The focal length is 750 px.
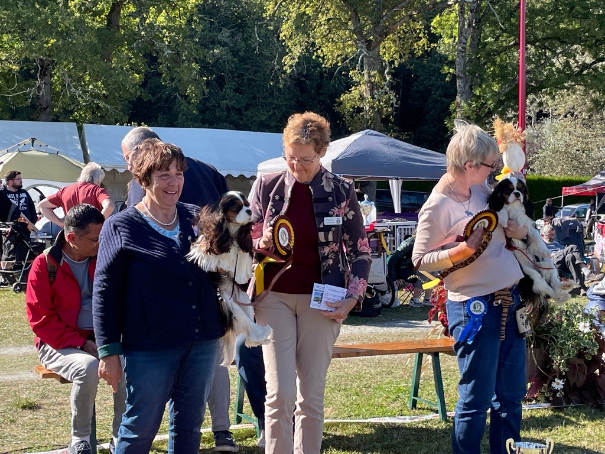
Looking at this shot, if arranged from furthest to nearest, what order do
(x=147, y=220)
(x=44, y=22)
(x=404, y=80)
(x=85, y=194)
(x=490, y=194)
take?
(x=404, y=80), (x=44, y=22), (x=85, y=194), (x=490, y=194), (x=147, y=220)

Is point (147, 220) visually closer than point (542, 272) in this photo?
Yes

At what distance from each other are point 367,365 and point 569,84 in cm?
2147

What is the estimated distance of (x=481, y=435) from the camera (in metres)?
3.61

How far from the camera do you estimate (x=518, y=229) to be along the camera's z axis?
3605 mm

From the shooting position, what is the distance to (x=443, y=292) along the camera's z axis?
474 centimetres

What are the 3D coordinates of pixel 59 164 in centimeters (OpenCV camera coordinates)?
(-476, -123, 1470)

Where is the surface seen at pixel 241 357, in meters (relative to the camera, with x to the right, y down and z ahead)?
(-0.33, 0.72, 4.14)

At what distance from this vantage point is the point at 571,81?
25016 mm

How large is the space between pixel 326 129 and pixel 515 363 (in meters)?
1.46

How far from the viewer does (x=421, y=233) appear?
358 centimetres

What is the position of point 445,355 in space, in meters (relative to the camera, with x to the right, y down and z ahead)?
(1.36, 1.22, 7.12)

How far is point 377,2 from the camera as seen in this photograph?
79.3 ft

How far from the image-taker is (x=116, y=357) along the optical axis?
9.46ft

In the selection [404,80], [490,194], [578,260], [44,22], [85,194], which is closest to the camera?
[490,194]

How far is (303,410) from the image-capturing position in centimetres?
352

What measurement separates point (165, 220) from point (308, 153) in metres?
0.82

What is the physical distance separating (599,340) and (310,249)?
3041 mm

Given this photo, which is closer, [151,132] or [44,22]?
[151,132]

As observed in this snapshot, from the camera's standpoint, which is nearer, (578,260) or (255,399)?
(255,399)

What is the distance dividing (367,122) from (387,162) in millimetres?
11907

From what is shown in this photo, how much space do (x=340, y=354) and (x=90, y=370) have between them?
1662mm

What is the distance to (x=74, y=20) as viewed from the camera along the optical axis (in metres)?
22.0
